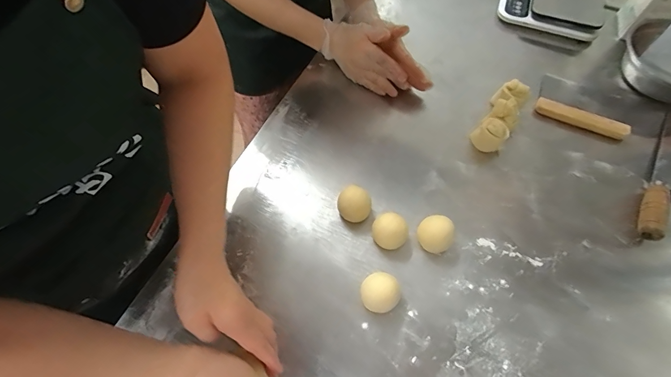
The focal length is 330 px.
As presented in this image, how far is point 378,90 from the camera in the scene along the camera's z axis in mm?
607

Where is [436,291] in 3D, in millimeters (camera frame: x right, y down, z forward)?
(134, 137, 446)

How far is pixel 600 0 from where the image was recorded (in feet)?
2.401

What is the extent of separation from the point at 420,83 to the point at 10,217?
1.826 feet

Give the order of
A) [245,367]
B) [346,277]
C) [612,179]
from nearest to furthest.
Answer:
[245,367] → [346,277] → [612,179]

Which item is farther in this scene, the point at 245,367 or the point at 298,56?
the point at 298,56

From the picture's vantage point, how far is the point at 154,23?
0.283 metres

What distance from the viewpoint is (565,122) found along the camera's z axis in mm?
584

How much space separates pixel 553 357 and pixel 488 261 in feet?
0.425

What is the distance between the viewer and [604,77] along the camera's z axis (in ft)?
2.132

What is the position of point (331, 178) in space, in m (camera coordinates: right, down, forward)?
(-0.007, -0.016, 0.537)

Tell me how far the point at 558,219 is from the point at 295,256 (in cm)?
39.1

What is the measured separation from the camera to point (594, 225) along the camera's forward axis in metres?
0.486

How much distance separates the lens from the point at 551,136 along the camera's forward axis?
60.3 centimetres

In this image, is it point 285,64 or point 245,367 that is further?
point 285,64

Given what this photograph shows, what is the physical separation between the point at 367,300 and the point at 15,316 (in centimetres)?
33.7

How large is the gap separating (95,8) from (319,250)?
13.98 inches

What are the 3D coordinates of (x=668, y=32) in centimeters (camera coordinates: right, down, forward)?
(55.9, -26.2, 56.0)

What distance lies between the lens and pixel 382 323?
0.425 meters

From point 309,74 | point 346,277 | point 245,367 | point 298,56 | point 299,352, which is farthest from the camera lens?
point 298,56

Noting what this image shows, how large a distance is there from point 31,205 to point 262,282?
0.268m

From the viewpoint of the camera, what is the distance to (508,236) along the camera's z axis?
0.481 metres

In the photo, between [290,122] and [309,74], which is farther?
[309,74]
